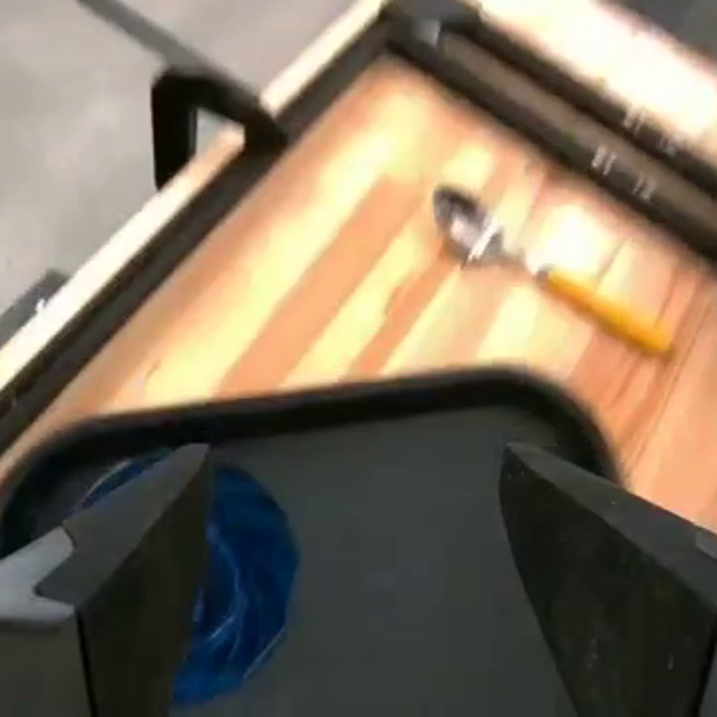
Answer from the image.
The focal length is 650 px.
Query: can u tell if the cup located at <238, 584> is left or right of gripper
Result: Left
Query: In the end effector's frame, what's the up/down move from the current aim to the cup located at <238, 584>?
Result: Down 14.7 cm
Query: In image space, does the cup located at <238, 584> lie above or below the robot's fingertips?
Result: Below
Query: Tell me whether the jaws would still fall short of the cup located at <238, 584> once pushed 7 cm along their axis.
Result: Yes
